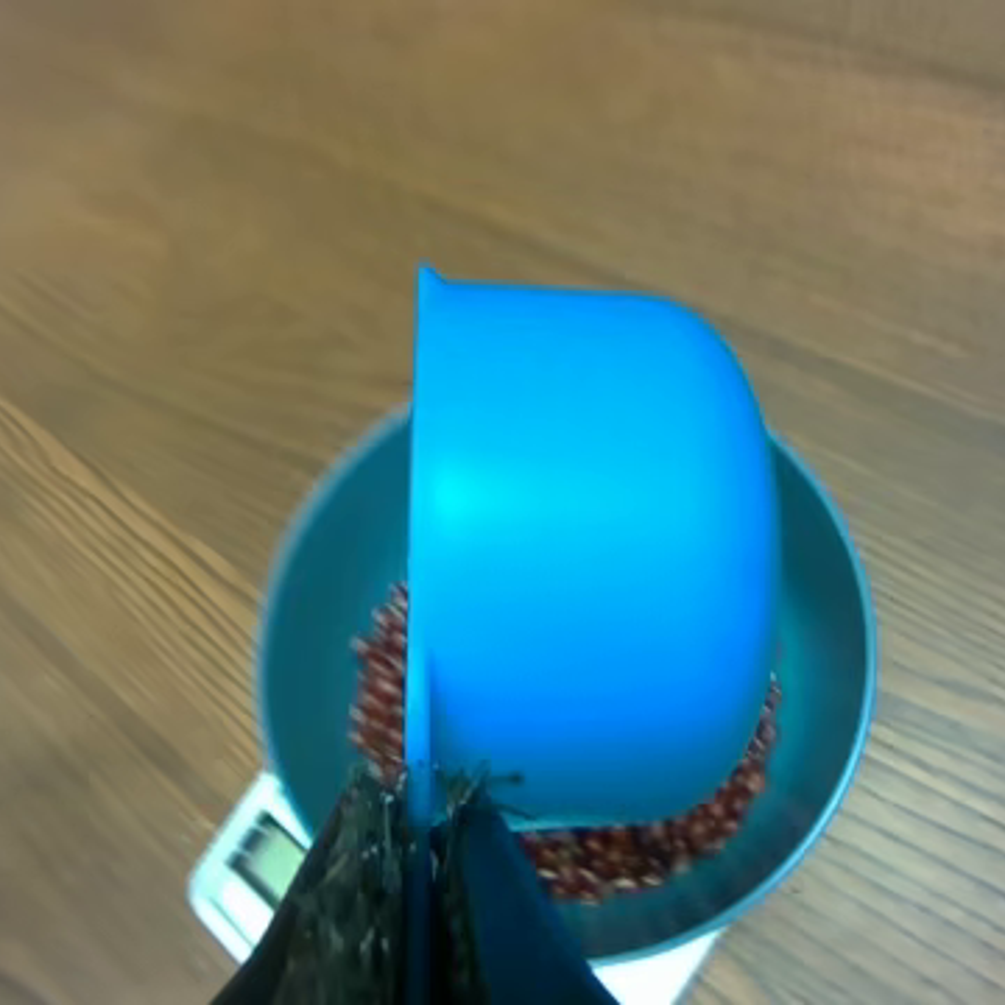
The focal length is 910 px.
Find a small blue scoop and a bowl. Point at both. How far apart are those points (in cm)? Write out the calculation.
Small blue scoop: pixel (593, 478), depth ≈ 10.7 cm
Bowl: pixel (344, 548), depth ≈ 29.5 cm
Difference in the image plane ≈ 5.2 cm
Depth difference = 29.5 − 10.7 = 18.8 cm
Distance = √(difference in the image plane² + depth difference²) = √(5.2² + 18.8²) = 19.5 cm
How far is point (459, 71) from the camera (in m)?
0.499
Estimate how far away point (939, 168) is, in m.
0.392
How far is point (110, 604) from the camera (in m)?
0.409
